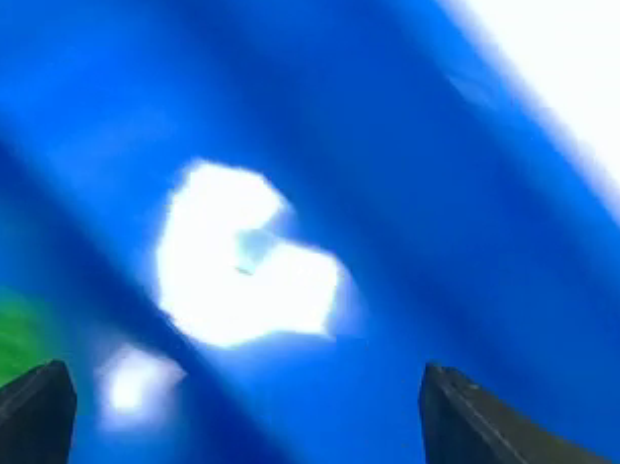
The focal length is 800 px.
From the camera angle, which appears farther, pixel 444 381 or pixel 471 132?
pixel 471 132

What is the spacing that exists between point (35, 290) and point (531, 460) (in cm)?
16.2

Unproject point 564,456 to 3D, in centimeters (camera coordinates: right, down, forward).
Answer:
(3.1, 2.8, 9.6)

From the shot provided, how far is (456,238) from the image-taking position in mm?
224

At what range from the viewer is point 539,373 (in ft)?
0.781

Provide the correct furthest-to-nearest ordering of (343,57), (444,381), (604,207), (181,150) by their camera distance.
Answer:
1. (181,150)
2. (343,57)
3. (604,207)
4. (444,381)

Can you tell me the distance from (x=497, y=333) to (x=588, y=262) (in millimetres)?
60

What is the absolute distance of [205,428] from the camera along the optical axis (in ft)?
0.738

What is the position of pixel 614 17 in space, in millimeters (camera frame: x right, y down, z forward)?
(111, -78, 300)

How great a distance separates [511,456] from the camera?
9.6cm

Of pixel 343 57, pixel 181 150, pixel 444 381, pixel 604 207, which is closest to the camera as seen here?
pixel 444 381

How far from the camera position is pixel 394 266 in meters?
0.254

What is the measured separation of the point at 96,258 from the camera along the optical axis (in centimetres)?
21.3

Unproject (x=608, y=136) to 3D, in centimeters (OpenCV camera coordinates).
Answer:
(10.6, -3.4, 29.0)

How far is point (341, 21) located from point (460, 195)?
0.177ft

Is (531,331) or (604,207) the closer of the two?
(604,207)

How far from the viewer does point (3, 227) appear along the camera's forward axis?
0.220 m

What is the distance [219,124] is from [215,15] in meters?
0.033

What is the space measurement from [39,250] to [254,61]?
0.085 m

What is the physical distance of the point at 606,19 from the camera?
0.979ft

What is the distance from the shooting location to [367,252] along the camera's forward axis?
0.253m

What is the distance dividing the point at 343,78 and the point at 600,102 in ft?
0.402

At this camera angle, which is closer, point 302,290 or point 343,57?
point 343,57
